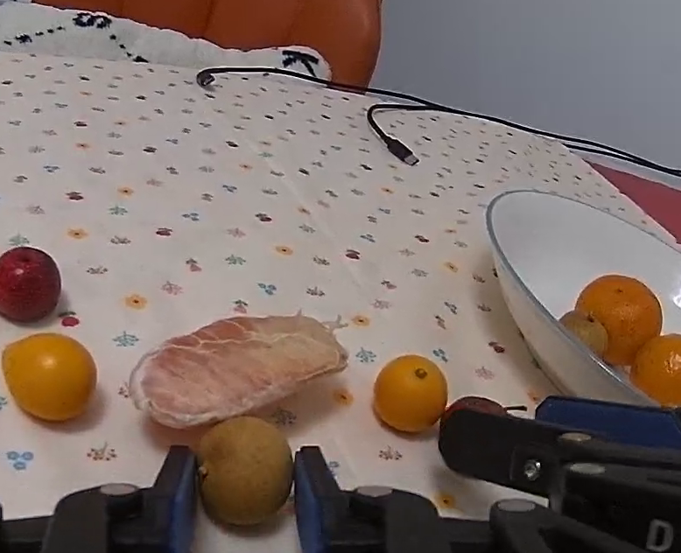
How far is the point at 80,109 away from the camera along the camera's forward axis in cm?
36.3

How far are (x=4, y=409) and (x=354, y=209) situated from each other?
229 millimetres

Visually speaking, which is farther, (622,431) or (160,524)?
(622,431)

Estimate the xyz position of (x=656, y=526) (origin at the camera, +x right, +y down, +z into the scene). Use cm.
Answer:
(6.0, 4.5, 10.4)

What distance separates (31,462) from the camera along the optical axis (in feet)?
0.507

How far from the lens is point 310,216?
0.330 m

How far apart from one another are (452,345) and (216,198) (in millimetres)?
134

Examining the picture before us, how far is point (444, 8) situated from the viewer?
159.7 centimetres

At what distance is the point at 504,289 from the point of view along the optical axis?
0.270m

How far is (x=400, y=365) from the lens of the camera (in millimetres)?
214

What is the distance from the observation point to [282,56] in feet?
2.715

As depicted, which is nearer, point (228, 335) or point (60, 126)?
point (228, 335)

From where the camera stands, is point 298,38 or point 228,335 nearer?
point 228,335

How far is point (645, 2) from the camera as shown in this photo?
108.0 cm

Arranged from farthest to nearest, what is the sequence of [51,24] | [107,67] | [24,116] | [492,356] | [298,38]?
[298,38] → [51,24] → [107,67] → [24,116] → [492,356]

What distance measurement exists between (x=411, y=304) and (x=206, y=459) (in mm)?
153

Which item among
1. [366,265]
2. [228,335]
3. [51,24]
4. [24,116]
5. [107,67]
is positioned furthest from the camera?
[51,24]

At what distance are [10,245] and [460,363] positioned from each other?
7.34 inches

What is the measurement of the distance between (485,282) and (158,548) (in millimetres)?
263

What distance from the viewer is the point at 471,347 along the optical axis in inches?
10.87

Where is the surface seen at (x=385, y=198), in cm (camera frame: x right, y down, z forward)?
(2.7, -4.6, 38.3)

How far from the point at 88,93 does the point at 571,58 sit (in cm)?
113.7

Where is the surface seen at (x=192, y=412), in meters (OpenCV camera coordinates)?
(-0.038, 0.035, 0.164)
